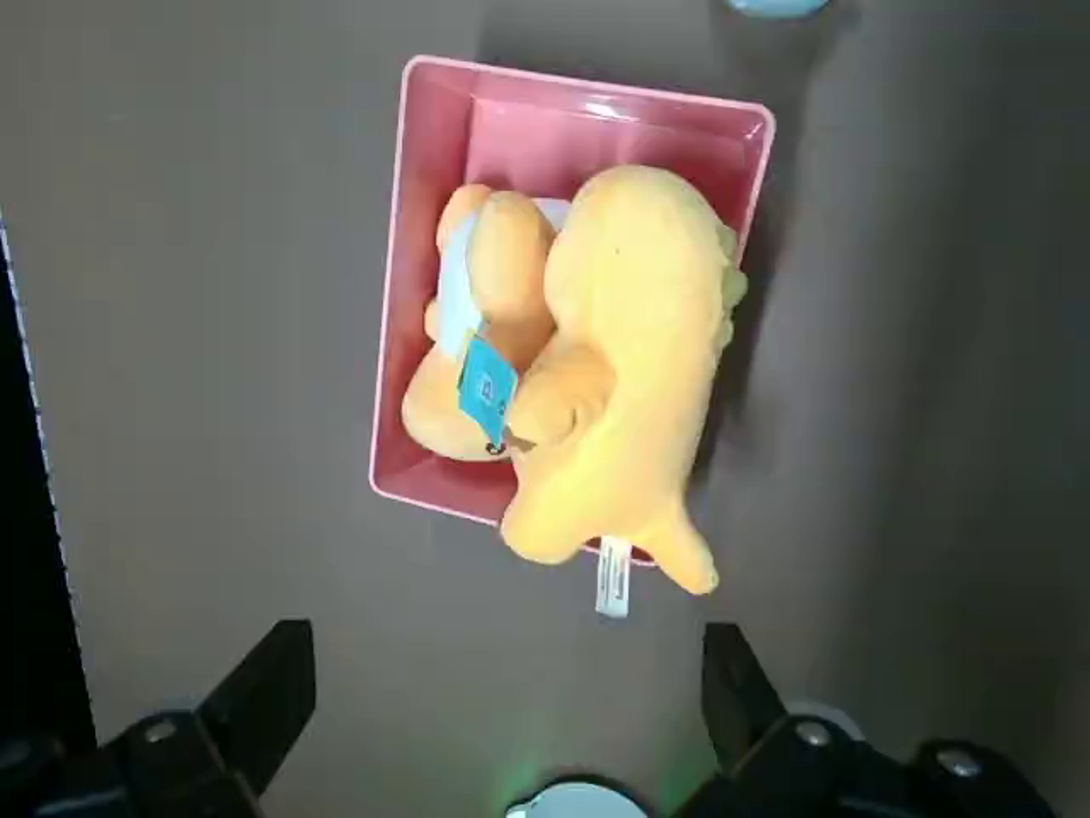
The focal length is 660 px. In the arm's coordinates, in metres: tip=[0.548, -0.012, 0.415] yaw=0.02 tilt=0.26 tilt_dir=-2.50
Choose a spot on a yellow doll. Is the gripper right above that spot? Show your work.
Yellow doll: at (644, 285)
Going straight down, the gripper lands at: (626, 396)
Offset right in the image ≈ 0.007 m
Offset up in the image ≈ 0.061 m
Image right, in the arm's axes = (cos(yaw), sin(yaw)) = (cos(0.02), sin(0.02)) = (1.000, 0.020)
Image up, in the arm's axes = (-sin(yaw), cos(yaw)) = (-0.020, 1.000)
Move = offset right * image right + offset up * image up = 0.007 * (1.000, 0.020) + 0.061 * (-0.020, 1.000) = (0.006, 0.061) m
Goal = tip + move = (0.548, -0.012) + (0.006, 0.061) = (0.554, 0.049) m
Length of the move = sqrt(0.006^2 + 0.061^2) = 0.061 m
Lined up (within 0.02 m)? 0.061 >= 0.02, so no
